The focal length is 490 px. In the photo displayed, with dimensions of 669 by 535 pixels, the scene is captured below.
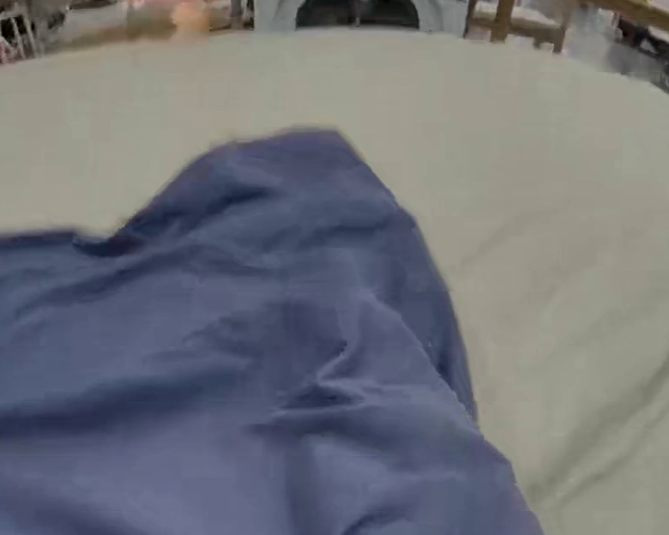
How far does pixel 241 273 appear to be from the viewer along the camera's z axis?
11.46 inches

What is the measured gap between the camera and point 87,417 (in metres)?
0.195

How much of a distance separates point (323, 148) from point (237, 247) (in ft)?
0.405

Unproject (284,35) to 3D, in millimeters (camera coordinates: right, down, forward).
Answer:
(-92, -437, 861)

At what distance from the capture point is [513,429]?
22.3 cm

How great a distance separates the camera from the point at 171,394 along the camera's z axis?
201 mm

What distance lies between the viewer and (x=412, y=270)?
29.7 cm

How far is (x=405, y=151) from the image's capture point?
456 mm

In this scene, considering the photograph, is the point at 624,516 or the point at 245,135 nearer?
the point at 624,516

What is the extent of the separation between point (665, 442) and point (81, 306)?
32.3cm

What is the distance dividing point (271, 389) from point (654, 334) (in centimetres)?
25.7

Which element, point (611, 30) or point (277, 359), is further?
point (611, 30)

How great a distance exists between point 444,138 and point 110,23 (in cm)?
191.4

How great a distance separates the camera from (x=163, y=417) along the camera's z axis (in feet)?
0.654

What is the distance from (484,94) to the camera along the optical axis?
62.2cm

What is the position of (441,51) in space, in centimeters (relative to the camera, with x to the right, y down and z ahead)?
(17.6, -38.0, 79.6)

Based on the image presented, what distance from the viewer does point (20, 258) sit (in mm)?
307

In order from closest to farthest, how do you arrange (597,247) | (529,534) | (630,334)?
(529,534), (630,334), (597,247)

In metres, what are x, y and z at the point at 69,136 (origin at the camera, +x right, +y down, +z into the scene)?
(-0.297, -0.165, 0.504)

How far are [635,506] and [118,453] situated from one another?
0.250 meters

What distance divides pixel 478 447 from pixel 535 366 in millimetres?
134

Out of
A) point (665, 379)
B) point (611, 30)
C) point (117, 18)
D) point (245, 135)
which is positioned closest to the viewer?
point (665, 379)

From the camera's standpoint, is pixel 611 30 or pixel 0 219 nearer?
pixel 0 219
